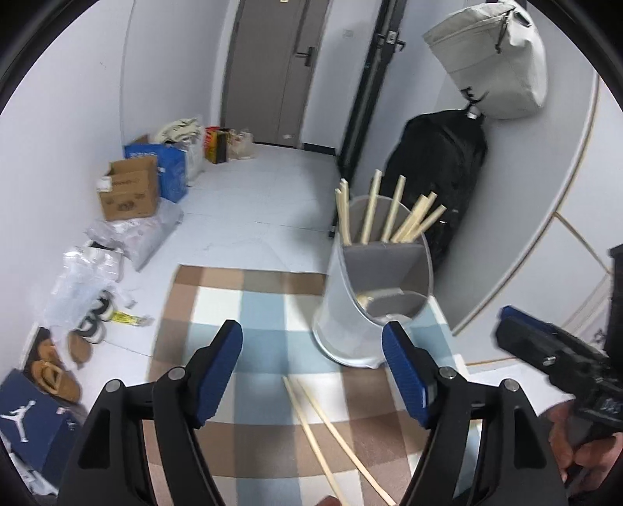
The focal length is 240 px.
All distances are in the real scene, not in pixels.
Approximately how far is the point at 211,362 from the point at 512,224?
1.576 ft

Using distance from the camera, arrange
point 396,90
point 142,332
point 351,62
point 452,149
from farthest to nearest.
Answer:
point 351,62
point 396,90
point 142,332
point 452,149

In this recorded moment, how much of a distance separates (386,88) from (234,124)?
5.505ft

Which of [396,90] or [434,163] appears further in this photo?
[396,90]

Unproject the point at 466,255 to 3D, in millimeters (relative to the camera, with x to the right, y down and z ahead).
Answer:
(340, -23, 448)

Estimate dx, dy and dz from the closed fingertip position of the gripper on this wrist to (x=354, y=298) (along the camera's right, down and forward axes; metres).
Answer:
(0.038, -0.006, 0.079)

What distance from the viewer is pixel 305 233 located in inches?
47.40

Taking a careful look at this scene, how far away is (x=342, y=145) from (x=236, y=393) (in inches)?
90.91

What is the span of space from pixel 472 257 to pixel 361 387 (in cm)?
36.4

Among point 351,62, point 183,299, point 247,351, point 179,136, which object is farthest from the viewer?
point 351,62

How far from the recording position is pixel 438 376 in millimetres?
70

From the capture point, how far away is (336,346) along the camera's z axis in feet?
0.885

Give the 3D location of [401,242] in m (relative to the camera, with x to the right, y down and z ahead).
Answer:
(0.101, -0.026, 0.255)

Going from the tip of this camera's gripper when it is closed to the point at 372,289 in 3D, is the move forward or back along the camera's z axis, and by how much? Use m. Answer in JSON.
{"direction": "forward", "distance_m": 0.146}

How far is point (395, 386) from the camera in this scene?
271 mm

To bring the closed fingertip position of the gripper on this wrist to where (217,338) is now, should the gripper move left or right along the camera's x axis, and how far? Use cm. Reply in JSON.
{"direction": "left", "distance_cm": 3.9}

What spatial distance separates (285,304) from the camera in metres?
0.340

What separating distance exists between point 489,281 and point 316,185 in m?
1.471

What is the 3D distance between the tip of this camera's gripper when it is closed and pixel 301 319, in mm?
201

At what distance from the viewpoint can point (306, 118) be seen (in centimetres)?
205.1

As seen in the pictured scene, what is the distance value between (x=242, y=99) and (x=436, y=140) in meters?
2.245

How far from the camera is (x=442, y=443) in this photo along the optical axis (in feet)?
0.139

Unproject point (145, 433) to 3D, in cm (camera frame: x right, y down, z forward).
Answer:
(-17.5, 17.8, 16.0)

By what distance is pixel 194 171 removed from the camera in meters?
1.306

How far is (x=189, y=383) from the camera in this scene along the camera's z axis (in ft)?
0.215
